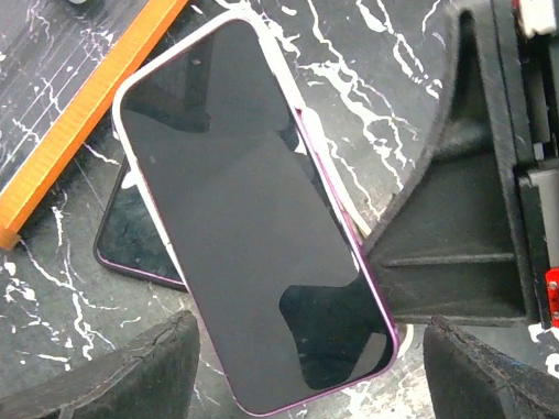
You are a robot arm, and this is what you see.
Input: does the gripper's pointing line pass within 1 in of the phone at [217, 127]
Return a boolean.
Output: false
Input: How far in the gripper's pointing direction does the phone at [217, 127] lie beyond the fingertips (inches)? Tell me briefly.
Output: Close to 3 in.
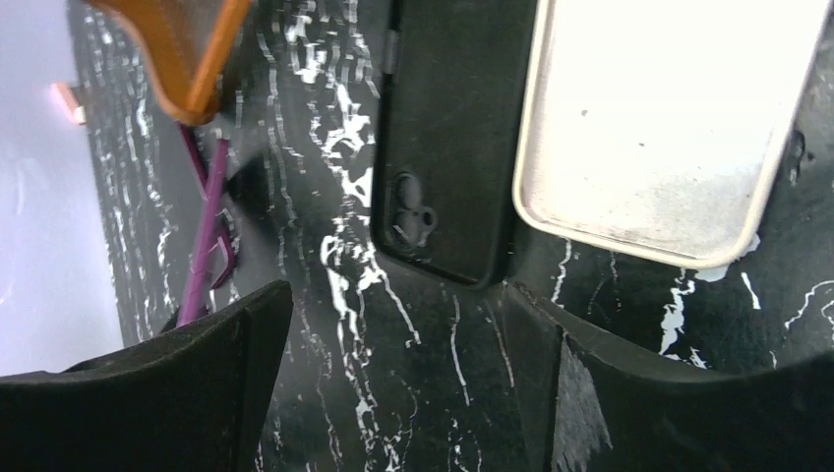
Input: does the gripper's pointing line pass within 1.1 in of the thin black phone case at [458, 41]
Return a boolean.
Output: false
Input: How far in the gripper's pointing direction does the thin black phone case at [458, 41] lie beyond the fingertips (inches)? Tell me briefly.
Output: Close to 4 in.
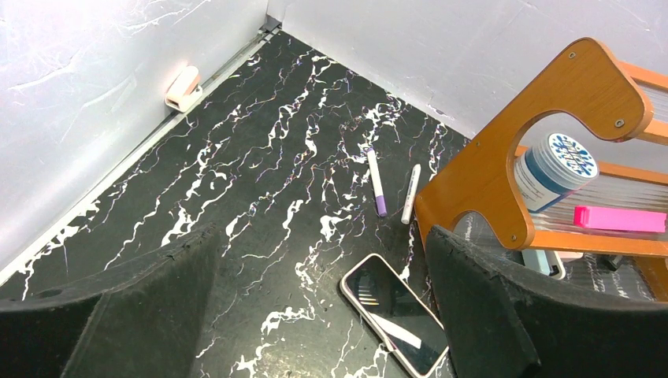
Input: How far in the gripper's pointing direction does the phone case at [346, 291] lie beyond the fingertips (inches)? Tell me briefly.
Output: Close to 4 in.
